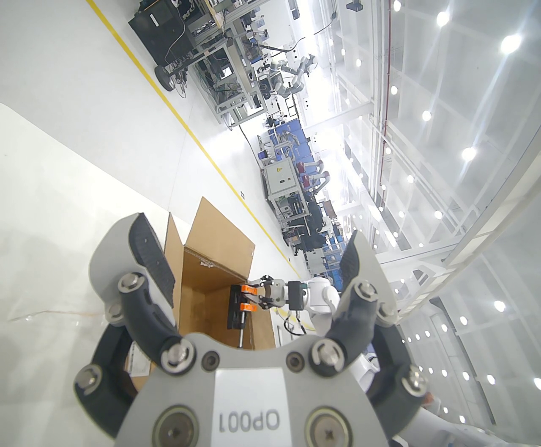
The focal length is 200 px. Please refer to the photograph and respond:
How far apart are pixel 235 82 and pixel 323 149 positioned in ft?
14.039

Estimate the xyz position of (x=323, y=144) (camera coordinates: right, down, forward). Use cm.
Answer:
(227.4, -257.3, 681.0)

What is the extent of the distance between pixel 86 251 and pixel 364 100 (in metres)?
7.331

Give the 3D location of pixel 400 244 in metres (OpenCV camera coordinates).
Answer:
(4.823, 0.824, 6.653)

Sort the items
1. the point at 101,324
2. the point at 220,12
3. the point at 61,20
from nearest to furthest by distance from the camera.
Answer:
the point at 101,324 → the point at 61,20 → the point at 220,12

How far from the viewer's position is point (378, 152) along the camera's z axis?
6052 millimetres

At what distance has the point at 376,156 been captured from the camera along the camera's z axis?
242.03 inches

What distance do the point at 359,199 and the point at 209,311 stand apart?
728.5 centimetres

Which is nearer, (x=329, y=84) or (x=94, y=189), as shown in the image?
(x=94, y=189)

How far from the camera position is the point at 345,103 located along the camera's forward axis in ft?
21.460

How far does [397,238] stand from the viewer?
21.829 ft

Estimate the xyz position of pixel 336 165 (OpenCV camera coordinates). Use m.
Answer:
(2.741, -1.866, 6.905)

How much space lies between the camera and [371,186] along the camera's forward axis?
662.8cm

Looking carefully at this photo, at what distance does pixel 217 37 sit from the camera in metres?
2.696

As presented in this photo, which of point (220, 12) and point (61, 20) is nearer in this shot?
point (61, 20)

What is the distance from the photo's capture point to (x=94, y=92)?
1211mm

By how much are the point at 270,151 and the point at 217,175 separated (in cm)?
385.9

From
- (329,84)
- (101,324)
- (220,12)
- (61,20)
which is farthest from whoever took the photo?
(329,84)

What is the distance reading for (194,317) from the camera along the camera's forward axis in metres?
0.570

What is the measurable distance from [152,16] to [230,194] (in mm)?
2038

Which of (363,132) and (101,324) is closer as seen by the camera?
(101,324)

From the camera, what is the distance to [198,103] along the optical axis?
2.830m

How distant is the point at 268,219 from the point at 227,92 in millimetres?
2586
